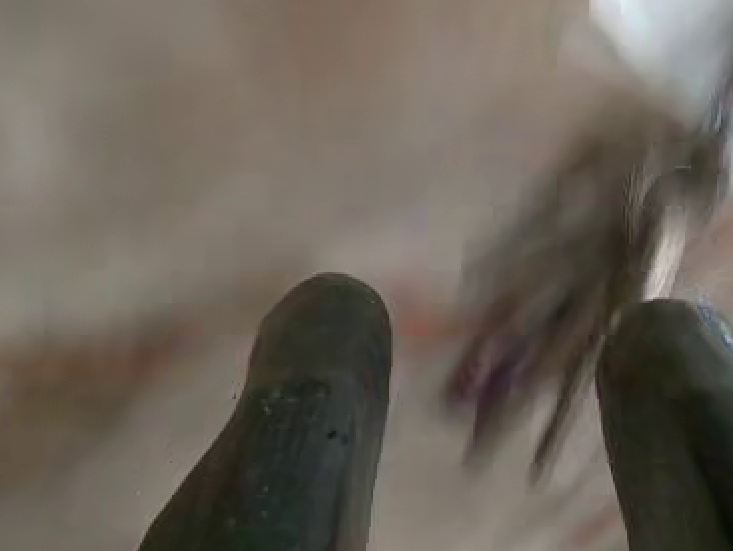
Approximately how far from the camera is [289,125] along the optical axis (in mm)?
114

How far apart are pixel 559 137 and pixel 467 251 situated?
2.7 cm

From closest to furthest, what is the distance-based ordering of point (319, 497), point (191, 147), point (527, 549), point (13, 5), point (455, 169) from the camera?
point (319, 497)
point (13, 5)
point (191, 147)
point (455, 169)
point (527, 549)

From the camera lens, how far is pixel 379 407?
0.094 metres

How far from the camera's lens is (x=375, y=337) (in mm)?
100

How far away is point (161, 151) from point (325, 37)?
26 mm

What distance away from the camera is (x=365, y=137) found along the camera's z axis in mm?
123

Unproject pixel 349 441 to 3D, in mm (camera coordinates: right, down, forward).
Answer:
(-1, 14, 69)

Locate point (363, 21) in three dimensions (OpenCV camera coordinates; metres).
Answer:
(0.000, -0.033, 0.109)

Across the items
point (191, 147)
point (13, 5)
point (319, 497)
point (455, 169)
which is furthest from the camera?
point (455, 169)

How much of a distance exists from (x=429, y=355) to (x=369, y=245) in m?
0.040

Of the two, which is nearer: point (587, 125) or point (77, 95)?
point (77, 95)

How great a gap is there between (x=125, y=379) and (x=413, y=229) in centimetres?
5.3

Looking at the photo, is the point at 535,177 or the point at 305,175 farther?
the point at 535,177

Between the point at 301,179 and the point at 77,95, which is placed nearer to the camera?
the point at 77,95

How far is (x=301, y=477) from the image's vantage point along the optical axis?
2.47 inches

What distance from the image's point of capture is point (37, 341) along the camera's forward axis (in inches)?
4.56

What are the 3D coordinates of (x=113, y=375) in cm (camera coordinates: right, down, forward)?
(-3.8, 1.5, 12.7)

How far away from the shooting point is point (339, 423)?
7.0 cm

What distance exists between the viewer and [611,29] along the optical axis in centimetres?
13.4

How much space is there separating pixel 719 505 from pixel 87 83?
7.9 centimetres

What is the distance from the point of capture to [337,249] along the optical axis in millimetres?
136

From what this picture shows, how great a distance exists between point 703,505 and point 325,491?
31mm
